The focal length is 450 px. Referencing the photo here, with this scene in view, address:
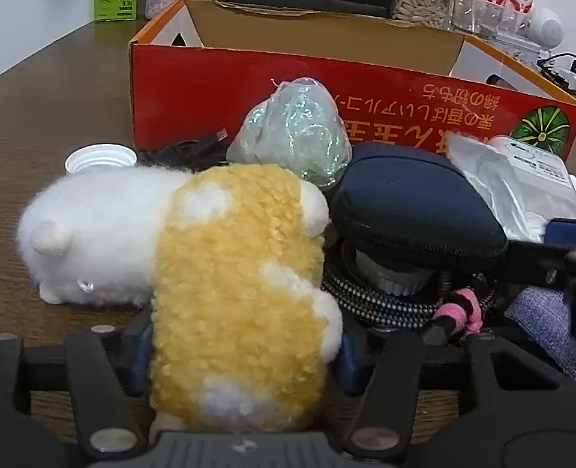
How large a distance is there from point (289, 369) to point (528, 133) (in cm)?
27.4

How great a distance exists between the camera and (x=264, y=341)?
4.28 inches

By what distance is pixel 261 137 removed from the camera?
22.1 centimetres

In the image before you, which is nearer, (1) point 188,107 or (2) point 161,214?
(2) point 161,214

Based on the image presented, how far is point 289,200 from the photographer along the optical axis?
14.4 centimetres

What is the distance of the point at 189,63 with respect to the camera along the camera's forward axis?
9.76 inches

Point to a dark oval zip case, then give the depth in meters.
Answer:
(417, 212), 0.165 meters

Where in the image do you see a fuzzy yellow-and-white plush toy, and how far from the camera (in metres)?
(237,278), 0.121 metres

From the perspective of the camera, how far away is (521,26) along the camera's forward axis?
699mm

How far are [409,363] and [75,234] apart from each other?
0.375ft

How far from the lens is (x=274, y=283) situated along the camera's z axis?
12.0cm

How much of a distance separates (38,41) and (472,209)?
2.900 ft

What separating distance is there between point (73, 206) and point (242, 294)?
0.074m

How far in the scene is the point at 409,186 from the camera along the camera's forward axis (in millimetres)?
185

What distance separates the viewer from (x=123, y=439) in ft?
0.197

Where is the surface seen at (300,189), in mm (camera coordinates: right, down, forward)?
(4, -15, 150)

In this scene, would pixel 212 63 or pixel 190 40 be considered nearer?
pixel 212 63

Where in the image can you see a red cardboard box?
[339, 98]

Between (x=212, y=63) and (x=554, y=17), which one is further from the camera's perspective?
(x=554, y=17)

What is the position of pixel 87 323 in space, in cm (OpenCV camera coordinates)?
(-7.9, 3.7, 16.5)
